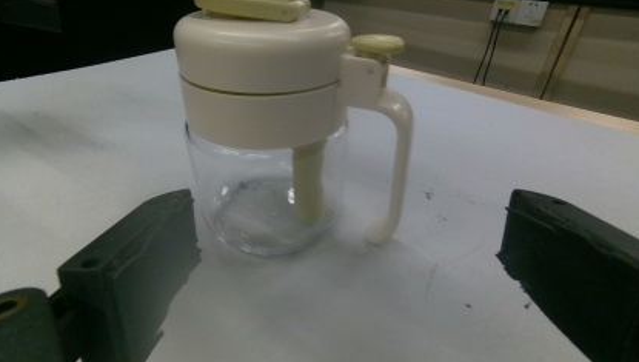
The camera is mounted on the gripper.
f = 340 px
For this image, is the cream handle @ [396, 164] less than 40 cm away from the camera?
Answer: yes
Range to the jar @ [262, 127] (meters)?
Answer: 0.137 m
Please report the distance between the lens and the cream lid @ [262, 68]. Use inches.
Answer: 4.9 in
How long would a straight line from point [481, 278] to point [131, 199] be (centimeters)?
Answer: 21.8 cm
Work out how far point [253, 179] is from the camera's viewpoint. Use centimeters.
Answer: 16.0 cm
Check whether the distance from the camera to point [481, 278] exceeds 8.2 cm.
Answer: yes
